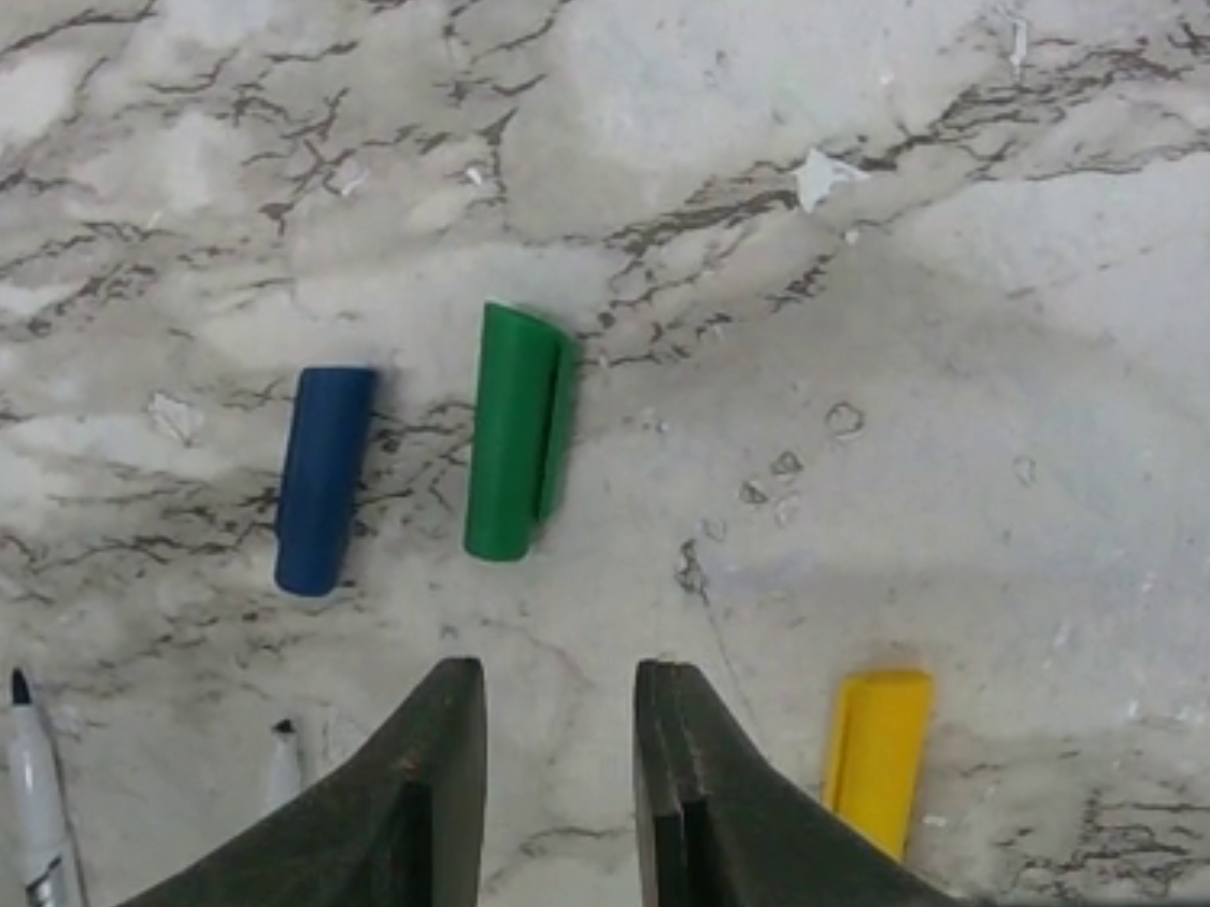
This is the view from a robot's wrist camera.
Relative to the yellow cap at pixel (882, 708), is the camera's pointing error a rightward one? No
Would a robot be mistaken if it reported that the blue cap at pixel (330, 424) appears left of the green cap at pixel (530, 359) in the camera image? No
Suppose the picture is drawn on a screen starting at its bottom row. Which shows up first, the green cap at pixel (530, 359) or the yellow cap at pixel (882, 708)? The yellow cap
